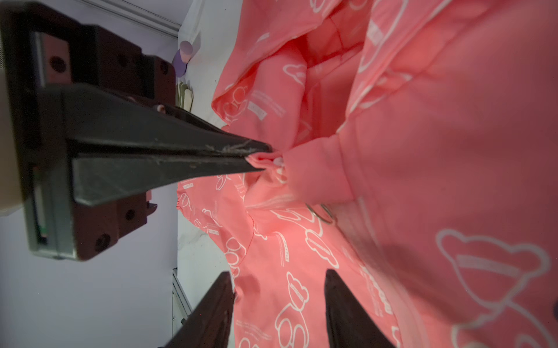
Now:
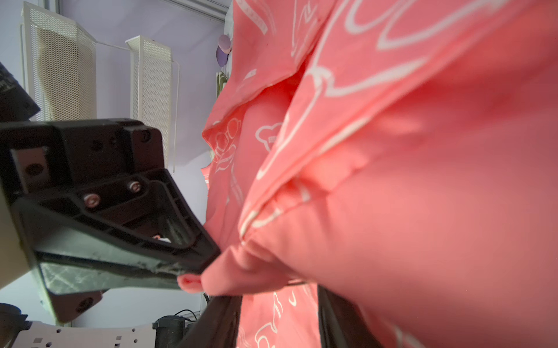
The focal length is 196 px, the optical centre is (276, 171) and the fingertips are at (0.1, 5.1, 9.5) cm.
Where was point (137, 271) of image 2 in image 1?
[203, 155]
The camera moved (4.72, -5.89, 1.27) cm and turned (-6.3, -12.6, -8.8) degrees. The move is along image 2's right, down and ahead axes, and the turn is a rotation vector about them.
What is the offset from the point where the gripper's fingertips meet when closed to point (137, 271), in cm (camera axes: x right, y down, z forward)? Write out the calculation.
Same point in image 1: (203, 155)
Lens distortion: small
With the camera's turn undone = (203, 155) rotated by (6.3, 12.6, 8.8) degrees = (253, 127)
Shift in y = 127 - 271 = -144 px
Pixels from centre = 127 - 171 = -44 px
Depth = (focal length * move down - pixels from centre * move ahead) / shift = (196 * (-5.89) - (-44) * 1.27) / (-144) = (-1154.44 - (-55.88)) / (-144) = -1098.56 / (-144) = 7.6 cm
Right of the camera: about -5.4 cm
Down from the camera: about 3.6 cm
Offset = (right, down, depth) - fingertips = (-5.4, 3.6, 7.6) - (0.1, 5.1, 9.5) = (-5.5, -1.5, -1.9) cm
Between the fingers? no
